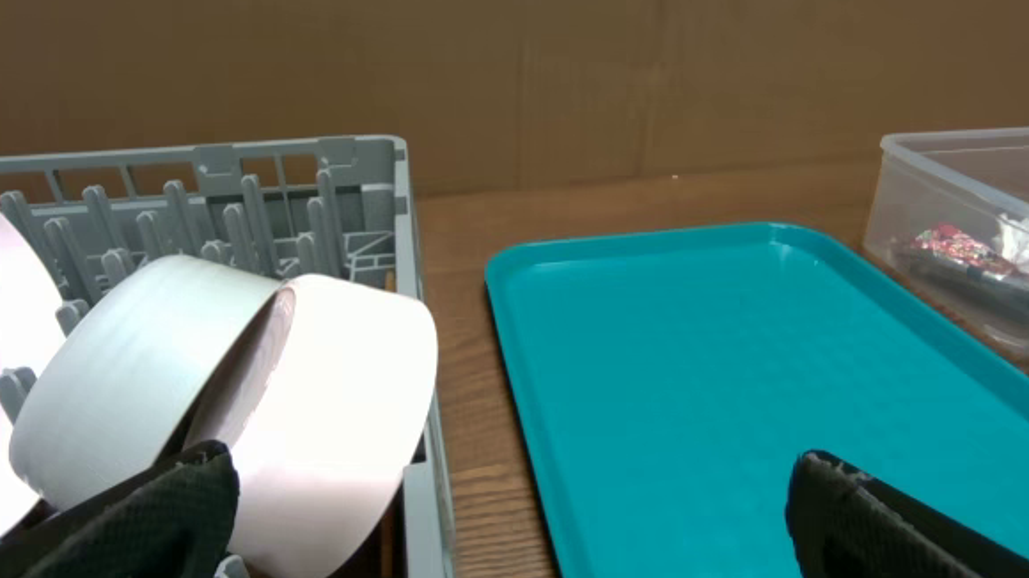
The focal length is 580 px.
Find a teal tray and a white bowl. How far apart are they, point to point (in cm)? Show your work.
Teal tray: at (719, 348), depth ~ 38.4 cm
White bowl: at (313, 406), depth ~ 18.4 cm
Gap in the image plane ~ 20.1 cm
Depth gap = 38.4 - 18.4 = 20.0 cm
Distance = sqrt(gap in the image plane**2 + depth gap**2) = sqrt(20.1**2 + 20.0**2) = 28.4 cm
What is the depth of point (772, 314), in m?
0.416
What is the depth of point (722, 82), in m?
0.620
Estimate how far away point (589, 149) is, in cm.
62.6
